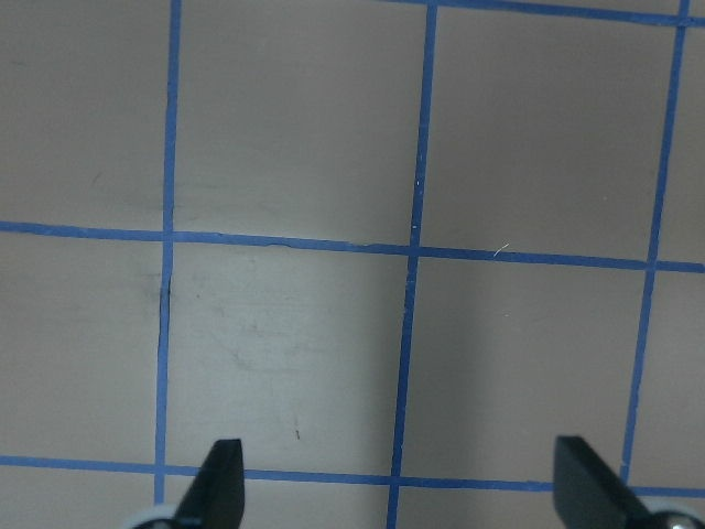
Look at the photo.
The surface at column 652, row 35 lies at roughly 19.4 inches from the camera.
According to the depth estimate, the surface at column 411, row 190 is 19.7 inches from the camera.
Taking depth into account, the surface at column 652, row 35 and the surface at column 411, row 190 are 10.9 inches apart.
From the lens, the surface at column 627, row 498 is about 4.4 inches away.
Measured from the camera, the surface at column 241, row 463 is 5.8 inches away.
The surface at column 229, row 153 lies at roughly 19.3 inches from the camera.
